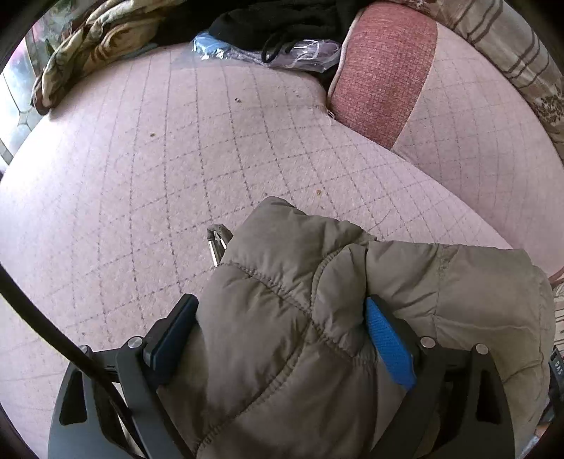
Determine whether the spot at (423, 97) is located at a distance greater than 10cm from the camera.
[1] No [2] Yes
2
